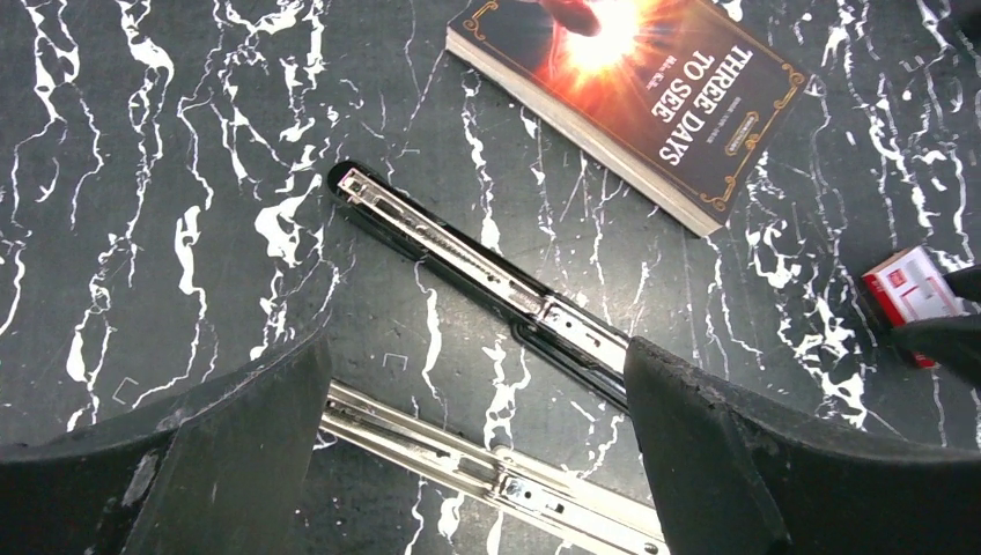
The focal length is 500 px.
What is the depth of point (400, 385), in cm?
28.9
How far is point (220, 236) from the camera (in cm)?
29.3
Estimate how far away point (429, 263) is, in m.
0.289
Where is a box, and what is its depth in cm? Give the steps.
Location: (914, 289)
Edge pixels: (885, 311), (942, 275)
Apparent size = √((942 − 885)² + (311 − 275)²) = 67 px
Real size ≈ 4.3 cm
Distance = focal length × real size ÷ apparent size = 500 × 4.3 ÷ 67 = 32.1 cm
